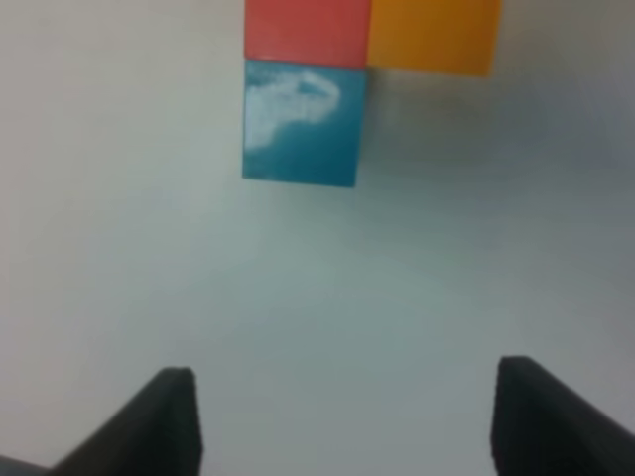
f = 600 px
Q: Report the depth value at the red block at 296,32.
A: 19.4 cm
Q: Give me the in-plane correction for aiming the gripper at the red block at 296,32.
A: left 0.7 cm, up 6.0 cm
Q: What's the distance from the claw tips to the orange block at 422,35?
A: 12.2 cm
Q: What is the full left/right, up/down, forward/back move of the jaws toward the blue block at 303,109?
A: left 0.5 cm, up 3.6 cm, forward 10.4 cm
